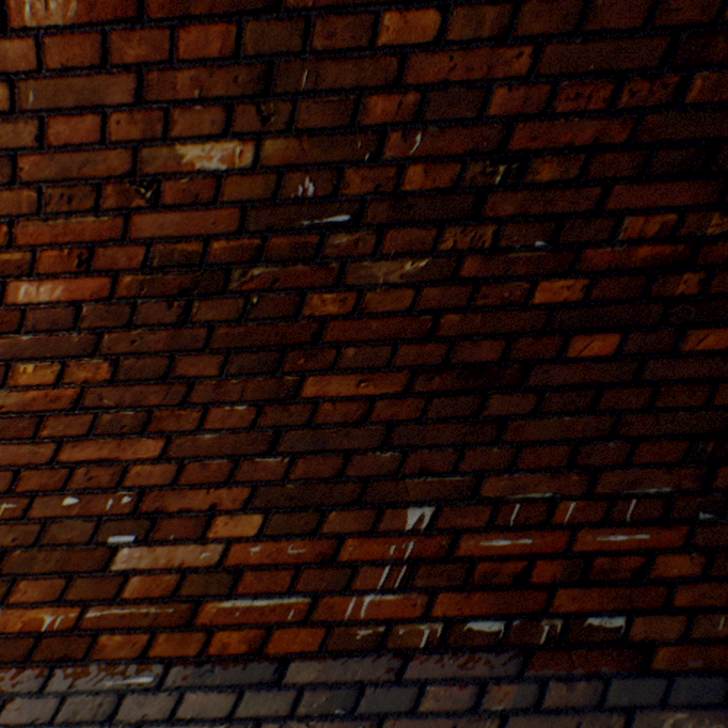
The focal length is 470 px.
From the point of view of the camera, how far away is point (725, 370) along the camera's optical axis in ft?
4.37

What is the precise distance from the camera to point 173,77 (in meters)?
1.35

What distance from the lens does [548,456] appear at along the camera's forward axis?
4.47 feet

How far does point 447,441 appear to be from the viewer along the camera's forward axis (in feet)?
4.62

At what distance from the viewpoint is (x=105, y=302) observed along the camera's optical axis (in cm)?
153

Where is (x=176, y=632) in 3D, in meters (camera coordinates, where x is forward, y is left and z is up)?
(1.38, 0.55, -0.80)

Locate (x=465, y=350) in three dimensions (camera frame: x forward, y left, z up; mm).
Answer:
(1424, -318, 39)

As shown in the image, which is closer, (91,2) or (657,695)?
(657,695)

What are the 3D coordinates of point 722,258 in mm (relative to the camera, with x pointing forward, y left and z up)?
(1322, -1068, 312)

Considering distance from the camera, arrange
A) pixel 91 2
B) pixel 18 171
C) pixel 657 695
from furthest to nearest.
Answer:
pixel 18 171 > pixel 91 2 > pixel 657 695

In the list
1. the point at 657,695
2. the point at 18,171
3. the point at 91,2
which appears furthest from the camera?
the point at 18,171

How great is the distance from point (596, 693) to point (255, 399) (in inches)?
51.7

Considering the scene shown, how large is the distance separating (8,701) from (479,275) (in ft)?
6.15

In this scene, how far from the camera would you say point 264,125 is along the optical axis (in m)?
1.37

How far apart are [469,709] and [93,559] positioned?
121 cm

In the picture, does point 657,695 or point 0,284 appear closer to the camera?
point 657,695

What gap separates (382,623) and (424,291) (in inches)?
39.2

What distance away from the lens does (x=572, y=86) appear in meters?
1.26

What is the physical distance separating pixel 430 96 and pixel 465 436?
0.95 meters

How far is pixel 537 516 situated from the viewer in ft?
4.37

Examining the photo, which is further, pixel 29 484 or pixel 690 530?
pixel 29 484

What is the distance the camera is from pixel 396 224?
4.62ft

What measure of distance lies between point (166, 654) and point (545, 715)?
3.63 ft
